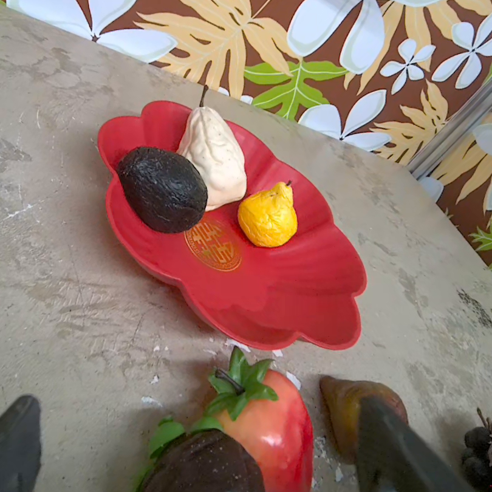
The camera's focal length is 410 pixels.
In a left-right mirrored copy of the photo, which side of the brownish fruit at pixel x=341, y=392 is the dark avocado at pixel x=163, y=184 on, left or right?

right

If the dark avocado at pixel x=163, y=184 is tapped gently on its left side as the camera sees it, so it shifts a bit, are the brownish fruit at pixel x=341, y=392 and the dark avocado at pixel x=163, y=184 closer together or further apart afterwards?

closer together

